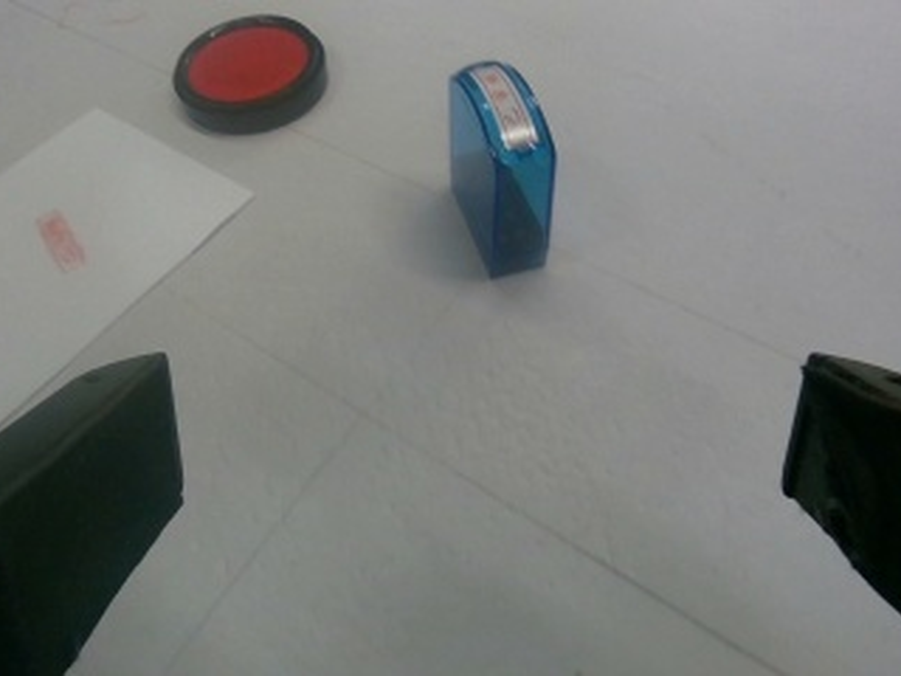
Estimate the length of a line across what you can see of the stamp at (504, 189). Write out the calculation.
Real size ≈ 7.0 cm
Endpoints: (497, 62), (510, 275)
Size in pixels = √((510 − 497)² + (275 − 62)²) = 213 px
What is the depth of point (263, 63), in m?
0.276
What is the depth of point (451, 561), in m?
0.172
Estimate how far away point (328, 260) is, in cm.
23.0
